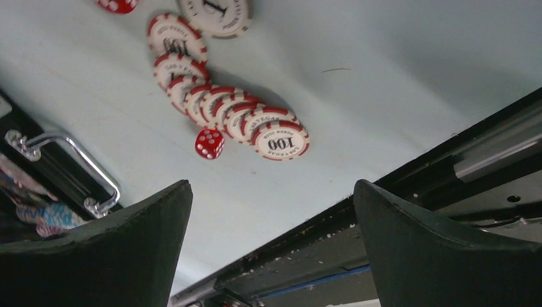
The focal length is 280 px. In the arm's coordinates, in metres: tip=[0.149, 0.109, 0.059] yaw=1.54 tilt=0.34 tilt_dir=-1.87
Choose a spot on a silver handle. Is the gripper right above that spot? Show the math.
Silver handle: at (27, 146)
Going straight down, the gripper lands at: (295, 130)
Offset right in the picture ≈ -0.267 m
Offset up in the picture ≈ -0.066 m
Picture right, in the arm's axes = (cos(yaw), sin(yaw)) = (cos(1.54), sin(1.54)) = (0.031, 1.000)
Picture up, in the arm's axes = (-sin(yaw), cos(yaw)) = (-1.000, 0.031)
Move = offset right × picture right + offset up × picture up = -0.267 × (0.031, 1.000) + (-0.066) × (-1.000, 0.031) = (0.058, -0.269) m
New position = tip + move = (0.149, 0.109) + (0.058, -0.269) = (0.207, -0.160) m
Length of the move = √(0.058² + (-0.269)²) = 0.275 m
Lined up (within 0.02 m)? 0.275 ≥ 0.02, so no
